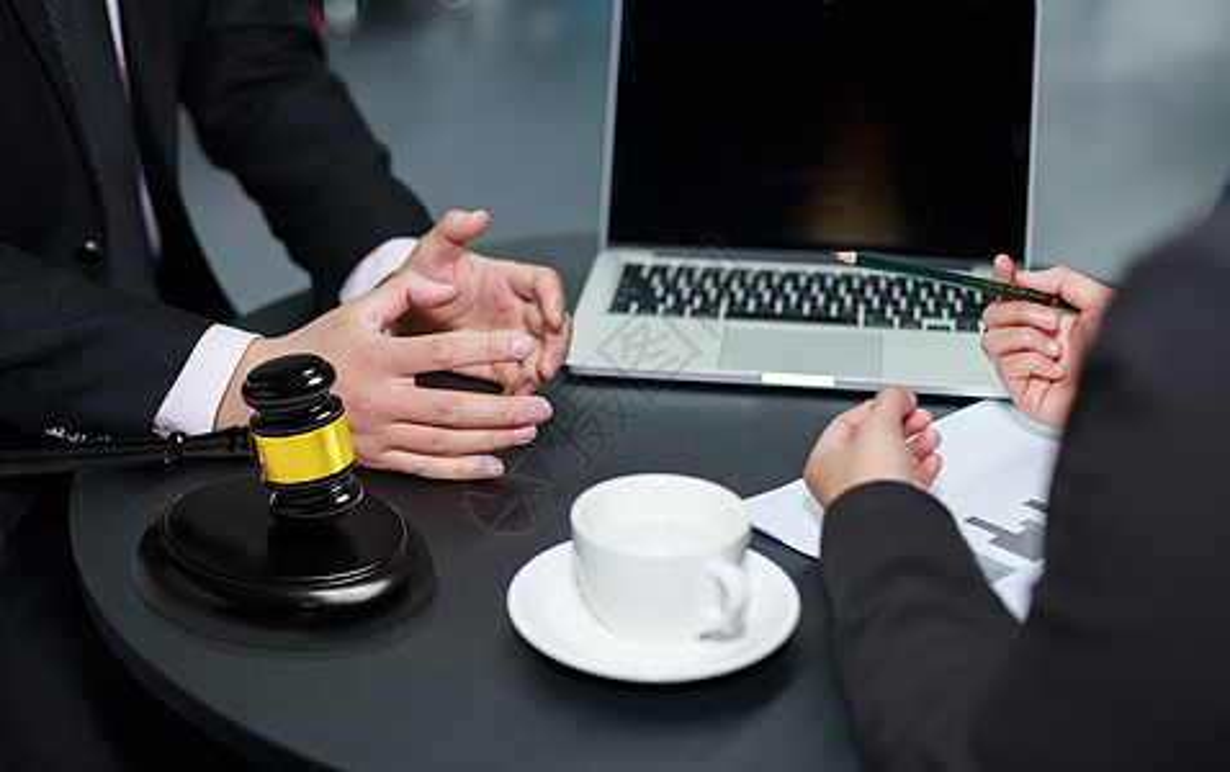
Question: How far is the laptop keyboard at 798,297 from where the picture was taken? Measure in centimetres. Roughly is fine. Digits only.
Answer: 136

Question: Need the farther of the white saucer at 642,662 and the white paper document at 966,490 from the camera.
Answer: white paper document

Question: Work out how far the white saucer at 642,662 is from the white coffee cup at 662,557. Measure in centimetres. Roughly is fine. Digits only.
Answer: 6

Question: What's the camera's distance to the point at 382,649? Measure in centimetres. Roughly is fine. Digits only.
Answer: 94

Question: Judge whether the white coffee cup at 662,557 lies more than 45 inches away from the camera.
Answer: no

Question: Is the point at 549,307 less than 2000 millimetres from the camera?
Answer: yes

